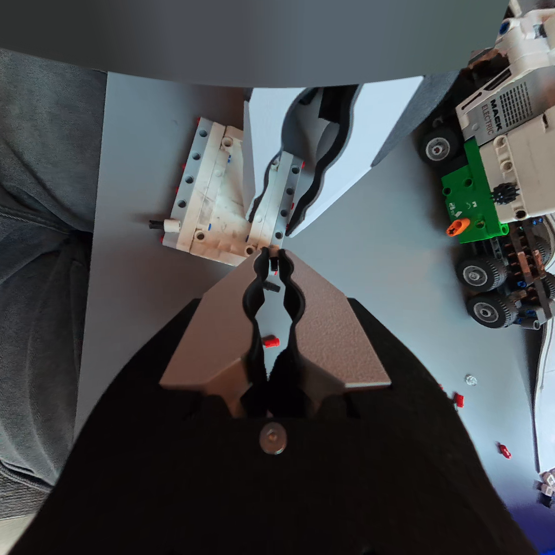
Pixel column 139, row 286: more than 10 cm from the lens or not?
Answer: Yep.
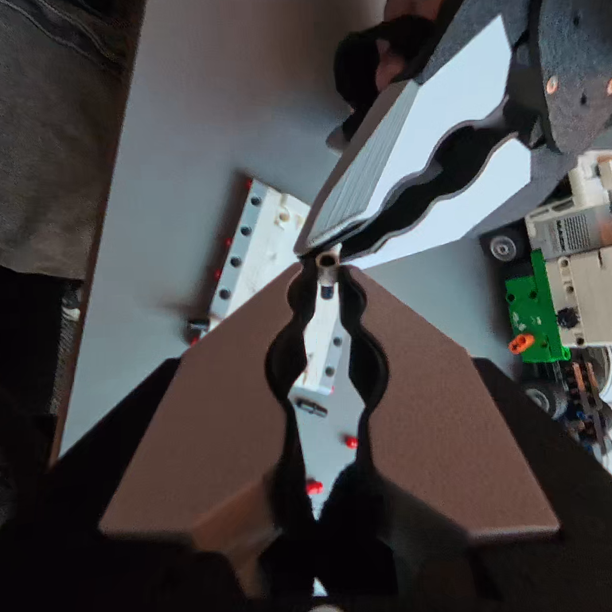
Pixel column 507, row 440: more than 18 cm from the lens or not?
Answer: Nope.
